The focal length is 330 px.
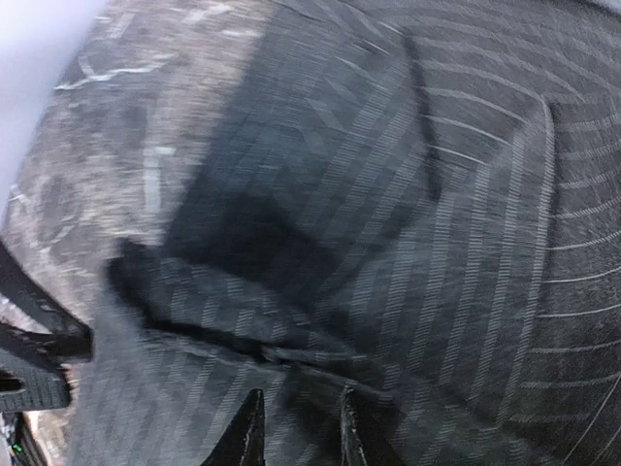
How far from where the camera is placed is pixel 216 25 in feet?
0.68

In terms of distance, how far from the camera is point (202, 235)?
0.524 feet

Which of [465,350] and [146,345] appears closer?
[465,350]

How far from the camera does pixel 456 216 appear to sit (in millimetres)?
113

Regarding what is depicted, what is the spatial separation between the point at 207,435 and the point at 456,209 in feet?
0.44

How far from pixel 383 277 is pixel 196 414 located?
0.317 feet

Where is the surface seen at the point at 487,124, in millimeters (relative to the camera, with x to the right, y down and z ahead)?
(78, -45, 119)

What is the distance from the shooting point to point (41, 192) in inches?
11.70

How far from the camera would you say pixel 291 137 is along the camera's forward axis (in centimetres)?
14.8

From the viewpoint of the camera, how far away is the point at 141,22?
0.27 metres

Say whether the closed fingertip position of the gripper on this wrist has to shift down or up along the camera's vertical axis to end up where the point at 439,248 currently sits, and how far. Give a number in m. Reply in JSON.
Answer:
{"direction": "up", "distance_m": 0.047}

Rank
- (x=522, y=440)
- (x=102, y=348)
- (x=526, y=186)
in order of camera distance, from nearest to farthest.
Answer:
(x=522, y=440) < (x=526, y=186) < (x=102, y=348)

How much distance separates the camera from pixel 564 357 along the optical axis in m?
0.09

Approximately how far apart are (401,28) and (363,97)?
51mm

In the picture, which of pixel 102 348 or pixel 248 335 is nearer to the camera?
pixel 248 335

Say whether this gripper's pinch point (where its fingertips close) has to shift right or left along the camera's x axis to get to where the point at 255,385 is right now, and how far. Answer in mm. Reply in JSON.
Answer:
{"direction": "left", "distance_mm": 18}

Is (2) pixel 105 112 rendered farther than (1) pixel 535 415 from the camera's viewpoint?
Yes

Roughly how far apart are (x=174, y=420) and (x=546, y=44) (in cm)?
24.8

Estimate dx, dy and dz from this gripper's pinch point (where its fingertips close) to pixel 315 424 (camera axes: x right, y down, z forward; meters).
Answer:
(0.005, 0.016, 0.012)

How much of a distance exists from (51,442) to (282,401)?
0.31 meters

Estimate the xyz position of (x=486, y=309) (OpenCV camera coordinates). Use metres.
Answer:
(0.064, 0.026, 0.101)

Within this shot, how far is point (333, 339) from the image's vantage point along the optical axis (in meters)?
0.12

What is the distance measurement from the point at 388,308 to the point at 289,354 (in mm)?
41

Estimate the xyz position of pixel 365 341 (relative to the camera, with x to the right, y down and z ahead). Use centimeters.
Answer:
(2.3, 3.9, 11.5)

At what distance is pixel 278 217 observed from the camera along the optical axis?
0.14m

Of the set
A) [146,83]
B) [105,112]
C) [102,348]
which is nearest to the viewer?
[102,348]

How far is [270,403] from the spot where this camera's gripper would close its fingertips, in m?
0.03
